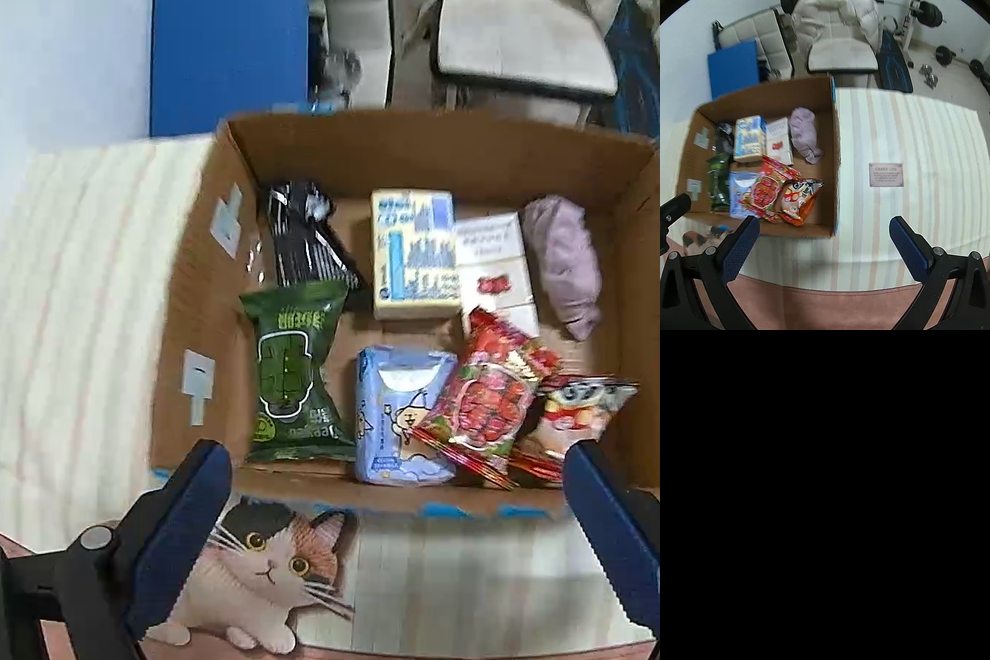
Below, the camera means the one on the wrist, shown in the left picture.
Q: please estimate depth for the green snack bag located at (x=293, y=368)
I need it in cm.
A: 30.6 centimeters
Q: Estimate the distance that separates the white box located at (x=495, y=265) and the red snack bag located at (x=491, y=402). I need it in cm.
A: 11.2 centimeters
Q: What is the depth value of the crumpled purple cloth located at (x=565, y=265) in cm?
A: 29.8 centimeters
